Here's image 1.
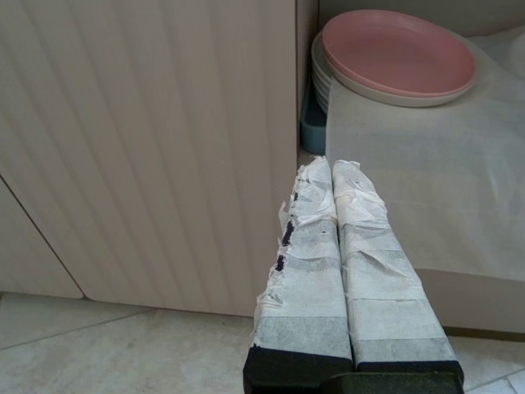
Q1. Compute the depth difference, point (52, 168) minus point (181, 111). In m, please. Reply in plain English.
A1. Point (52, 168) is farther by 0.102 metres.

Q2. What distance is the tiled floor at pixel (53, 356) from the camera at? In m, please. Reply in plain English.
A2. Around 0.796 metres.

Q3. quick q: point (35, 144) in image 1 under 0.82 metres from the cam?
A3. yes

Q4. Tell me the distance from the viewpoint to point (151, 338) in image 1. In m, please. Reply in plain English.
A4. About 0.796 metres.

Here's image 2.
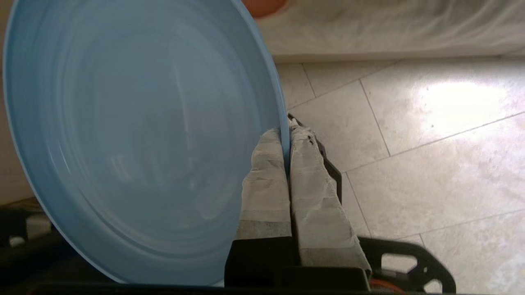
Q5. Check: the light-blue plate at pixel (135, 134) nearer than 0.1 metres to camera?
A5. no

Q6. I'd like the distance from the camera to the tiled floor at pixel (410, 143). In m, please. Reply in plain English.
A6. I'd estimate 1.003 metres.

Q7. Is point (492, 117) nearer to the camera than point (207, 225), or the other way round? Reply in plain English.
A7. Point (207, 225) sits closer.

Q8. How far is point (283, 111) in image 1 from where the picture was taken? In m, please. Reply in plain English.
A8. Approximately 0.423 metres.

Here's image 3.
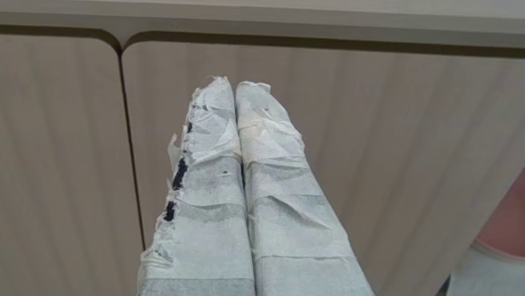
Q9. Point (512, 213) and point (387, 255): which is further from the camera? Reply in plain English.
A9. Point (512, 213) is further.

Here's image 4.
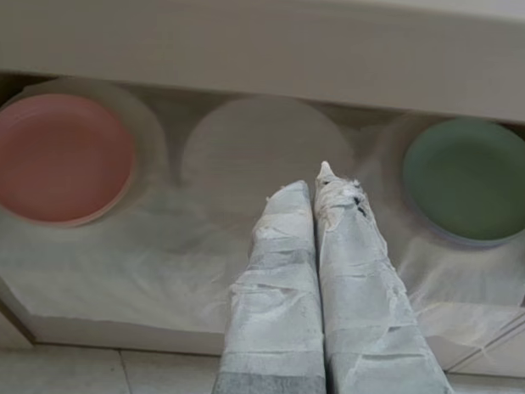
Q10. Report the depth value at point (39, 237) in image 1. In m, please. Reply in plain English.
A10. It's 0.671 metres away.

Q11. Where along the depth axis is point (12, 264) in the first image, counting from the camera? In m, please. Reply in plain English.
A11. About 0.754 metres from the camera.

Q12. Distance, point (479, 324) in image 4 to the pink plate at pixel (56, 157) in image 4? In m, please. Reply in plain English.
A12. approx 0.649 metres

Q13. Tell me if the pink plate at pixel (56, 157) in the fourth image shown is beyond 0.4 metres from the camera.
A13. yes

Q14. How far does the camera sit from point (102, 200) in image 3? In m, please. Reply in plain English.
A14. Roughly 0.598 metres from the viewpoint.

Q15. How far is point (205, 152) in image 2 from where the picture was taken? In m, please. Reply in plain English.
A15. Estimated at 0.183 metres.

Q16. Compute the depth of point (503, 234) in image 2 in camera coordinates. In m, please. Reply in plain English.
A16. I'd say 0.949 metres.

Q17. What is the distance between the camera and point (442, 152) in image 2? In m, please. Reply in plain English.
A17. 0.975 metres from the camera.

